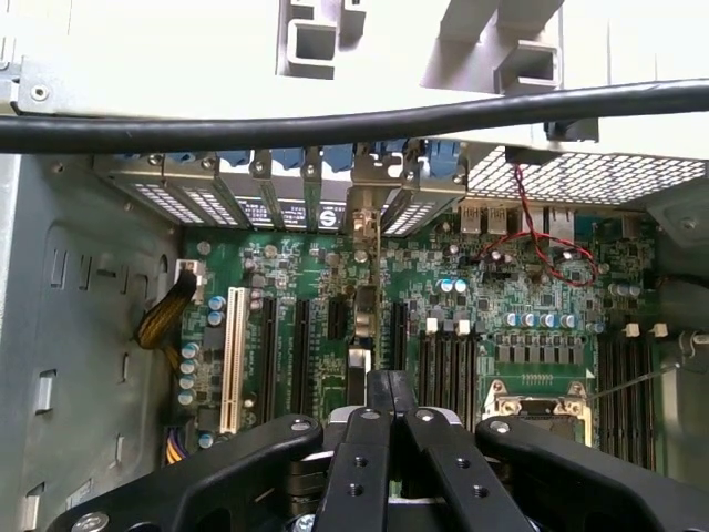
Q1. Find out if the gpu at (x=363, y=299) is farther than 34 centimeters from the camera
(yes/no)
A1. No.

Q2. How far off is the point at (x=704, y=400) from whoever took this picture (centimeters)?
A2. Around 27.0 centimeters.

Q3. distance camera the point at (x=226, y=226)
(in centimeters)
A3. Around 27.4 centimeters.

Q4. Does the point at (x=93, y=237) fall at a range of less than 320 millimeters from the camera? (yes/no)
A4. Yes.

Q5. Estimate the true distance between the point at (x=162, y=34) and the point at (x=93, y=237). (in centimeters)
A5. Around 20.3 centimeters.

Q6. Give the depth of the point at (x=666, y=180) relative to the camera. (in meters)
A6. Around 0.215 meters.

